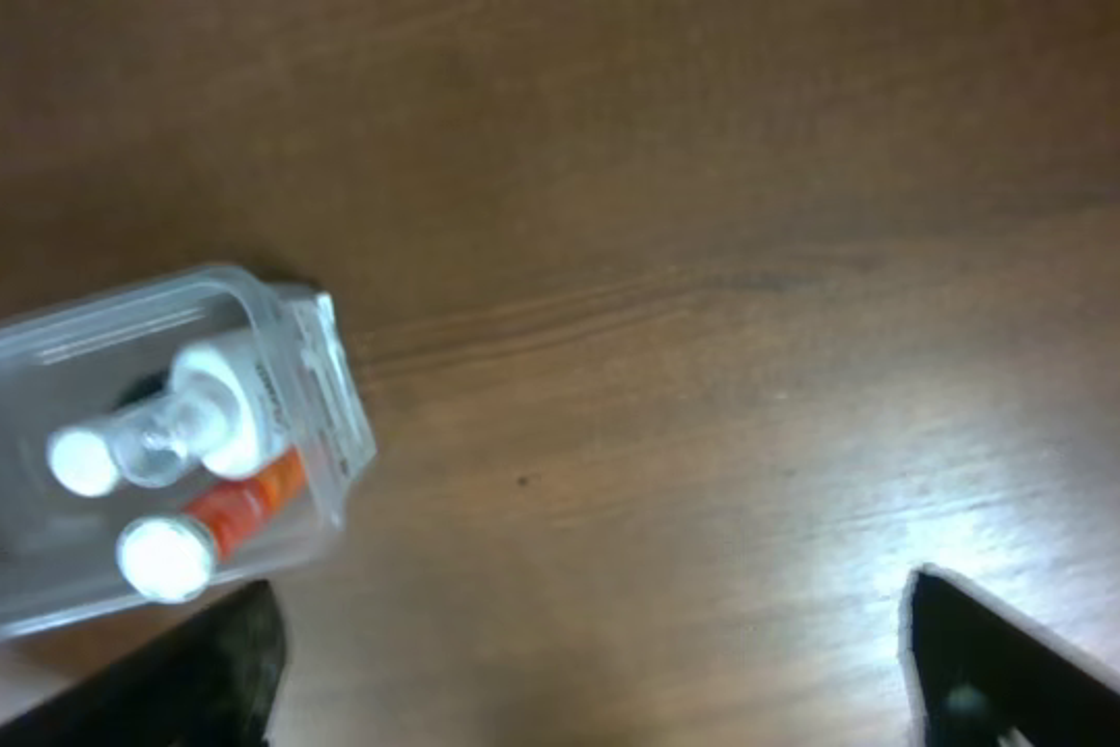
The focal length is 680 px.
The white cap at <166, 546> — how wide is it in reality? 3.7 centimetres
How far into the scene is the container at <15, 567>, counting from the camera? 41.3 centimetres
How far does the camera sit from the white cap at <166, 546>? 25.6 centimetres
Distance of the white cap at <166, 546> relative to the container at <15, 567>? 25.2 centimetres
